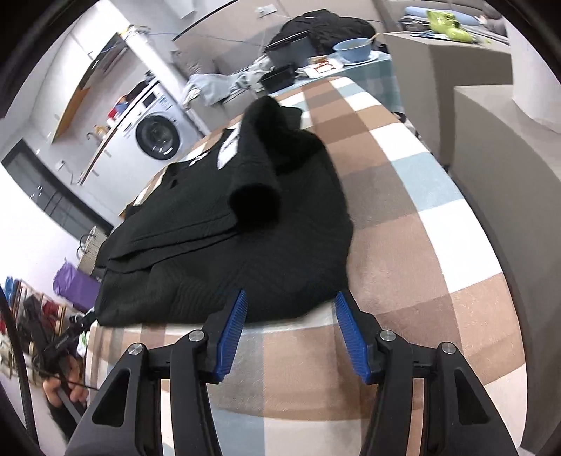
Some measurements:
Depth reading at point (433,208)?
[1] 24 cm
[2] 13 cm
2

I need to know: is point (194,105) nearer the camera than point (239,67) is?
[1] Yes
[2] No
1

Next: point (225,248) or point (337,97), which is closer to the camera?
[1] point (225,248)
[2] point (337,97)
1

the depth at point (263,252)?
[1] 28 cm
[2] 46 cm
[3] 18 cm
[4] 11 cm
3

Can you estimate how far point (225,248) is from point (239,67)?
[1] 766 cm
[2] 219 cm
[3] 117 cm
[4] 409 cm
2

Range to point (451,133)?
[1] 22 cm
[2] 12 cm
[3] 40 cm
3

